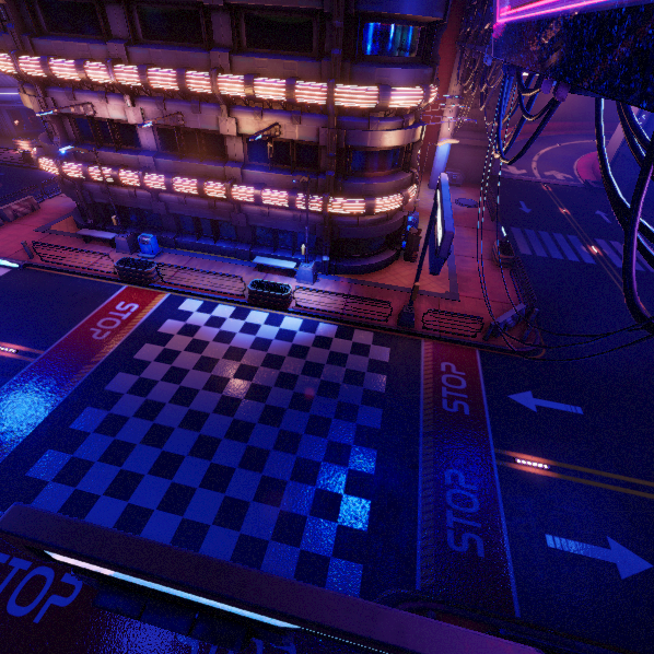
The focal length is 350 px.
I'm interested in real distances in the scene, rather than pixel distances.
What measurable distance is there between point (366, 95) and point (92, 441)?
1702 centimetres

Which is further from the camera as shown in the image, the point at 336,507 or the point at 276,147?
the point at 276,147

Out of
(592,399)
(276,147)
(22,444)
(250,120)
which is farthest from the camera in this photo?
(276,147)

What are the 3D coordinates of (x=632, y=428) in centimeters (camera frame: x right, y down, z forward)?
(1213, 401, 1378)

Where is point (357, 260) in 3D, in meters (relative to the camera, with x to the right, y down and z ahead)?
(1.80, -3.95, 20.90)

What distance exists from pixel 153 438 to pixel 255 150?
14.6 meters

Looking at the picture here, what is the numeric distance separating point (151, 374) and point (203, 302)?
5.20 metres

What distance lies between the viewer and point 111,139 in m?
19.7

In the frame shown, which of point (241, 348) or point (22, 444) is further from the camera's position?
point (241, 348)

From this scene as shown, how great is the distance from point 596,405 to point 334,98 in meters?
17.0

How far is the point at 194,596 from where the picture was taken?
360cm

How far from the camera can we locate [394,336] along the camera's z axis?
1729 cm

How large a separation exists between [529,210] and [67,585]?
37513 mm

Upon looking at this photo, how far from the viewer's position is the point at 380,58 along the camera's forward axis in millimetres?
14884

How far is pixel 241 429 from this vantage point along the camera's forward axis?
12896 mm

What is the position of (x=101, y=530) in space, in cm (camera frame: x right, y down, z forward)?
(-224, 203, 348)

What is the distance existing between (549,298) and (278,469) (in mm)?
18429

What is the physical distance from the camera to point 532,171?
41.0 metres

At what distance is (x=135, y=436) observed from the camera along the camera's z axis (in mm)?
12451

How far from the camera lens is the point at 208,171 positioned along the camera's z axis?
1881 centimetres

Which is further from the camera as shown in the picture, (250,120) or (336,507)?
(250,120)

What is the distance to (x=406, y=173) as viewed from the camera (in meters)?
19.1

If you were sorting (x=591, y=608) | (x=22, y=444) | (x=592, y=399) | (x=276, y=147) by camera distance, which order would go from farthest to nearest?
(x=276, y=147), (x=592, y=399), (x=22, y=444), (x=591, y=608)
